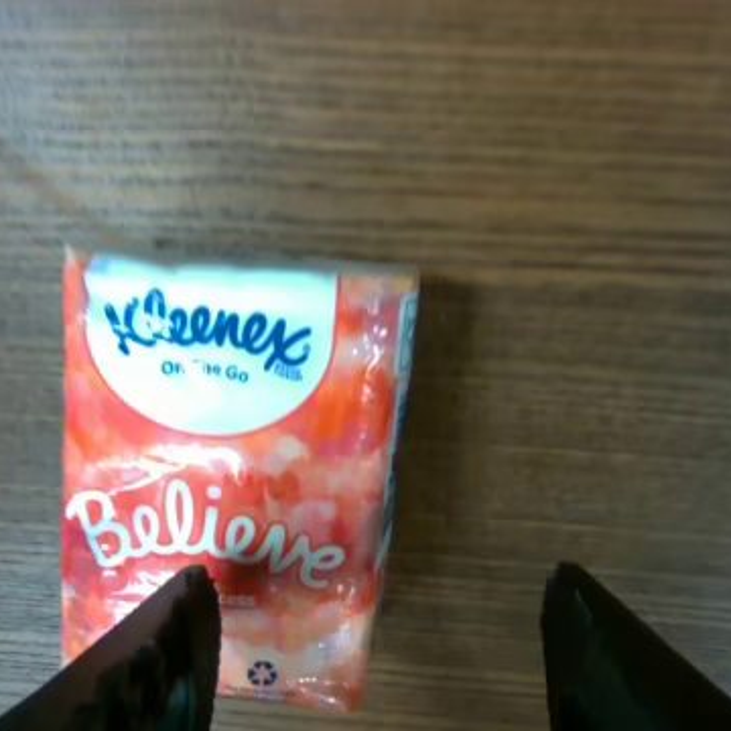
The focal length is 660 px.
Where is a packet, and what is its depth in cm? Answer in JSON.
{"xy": [236, 372], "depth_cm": 9.7}
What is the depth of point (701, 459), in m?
0.124
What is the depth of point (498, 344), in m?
0.123
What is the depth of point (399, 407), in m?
0.101
